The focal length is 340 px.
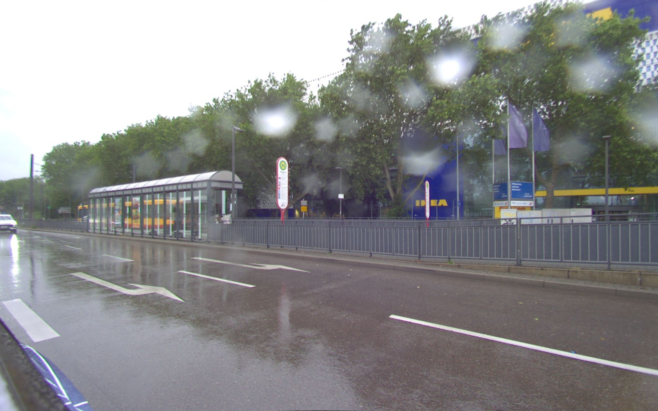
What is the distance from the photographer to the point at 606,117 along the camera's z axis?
27567 mm

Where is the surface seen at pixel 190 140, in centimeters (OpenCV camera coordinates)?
(-1689, -780, 4310)

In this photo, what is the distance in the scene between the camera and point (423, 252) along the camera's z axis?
8191 mm

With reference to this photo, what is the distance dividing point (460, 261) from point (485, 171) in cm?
3124

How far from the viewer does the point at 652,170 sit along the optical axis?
25649 mm

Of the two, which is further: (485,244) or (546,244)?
(485,244)

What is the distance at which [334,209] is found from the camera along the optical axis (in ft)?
193

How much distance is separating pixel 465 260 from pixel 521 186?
25902 millimetres

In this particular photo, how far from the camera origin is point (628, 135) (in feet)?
85.8

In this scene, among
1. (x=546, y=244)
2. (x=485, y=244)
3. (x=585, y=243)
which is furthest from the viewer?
(x=485, y=244)

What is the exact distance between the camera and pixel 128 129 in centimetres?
6726

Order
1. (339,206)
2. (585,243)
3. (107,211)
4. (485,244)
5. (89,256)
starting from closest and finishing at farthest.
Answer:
(585,243)
(485,244)
(89,256)
(107,211)
(339,206)

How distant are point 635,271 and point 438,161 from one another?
99.6 feet

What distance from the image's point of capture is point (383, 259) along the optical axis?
8844mm

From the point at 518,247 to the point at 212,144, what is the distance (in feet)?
121

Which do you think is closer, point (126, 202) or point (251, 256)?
point (251, 256)

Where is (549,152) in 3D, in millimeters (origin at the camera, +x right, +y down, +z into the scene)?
(23900, -5307, 36195)

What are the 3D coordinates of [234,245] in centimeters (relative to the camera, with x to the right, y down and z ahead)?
(-355, 156, 1353)

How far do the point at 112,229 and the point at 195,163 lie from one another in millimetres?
33701

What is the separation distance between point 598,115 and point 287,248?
29.0m

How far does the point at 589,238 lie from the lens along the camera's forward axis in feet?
20.5

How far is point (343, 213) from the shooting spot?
58975 millimetres

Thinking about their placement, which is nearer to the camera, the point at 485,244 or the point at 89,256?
the point at 485,244
